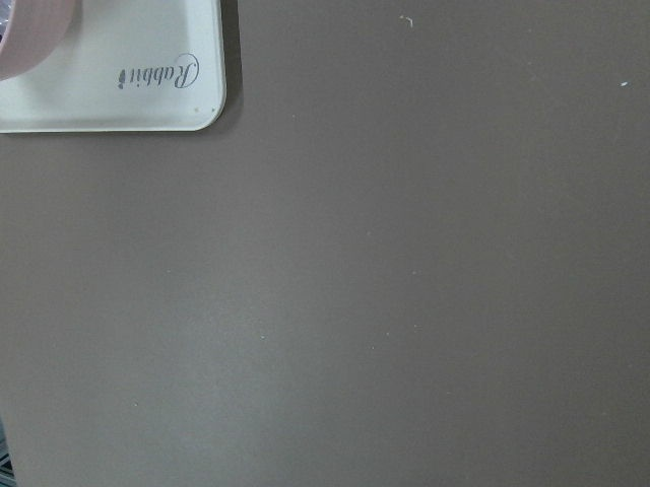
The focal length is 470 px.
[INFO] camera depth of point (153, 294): 19 inches
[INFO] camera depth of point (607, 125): 12 inches
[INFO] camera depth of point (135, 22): 16 inches
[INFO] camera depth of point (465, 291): 14 inches
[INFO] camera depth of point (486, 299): 14 inches
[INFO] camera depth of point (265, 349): 18 inches
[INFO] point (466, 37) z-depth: 13 inches
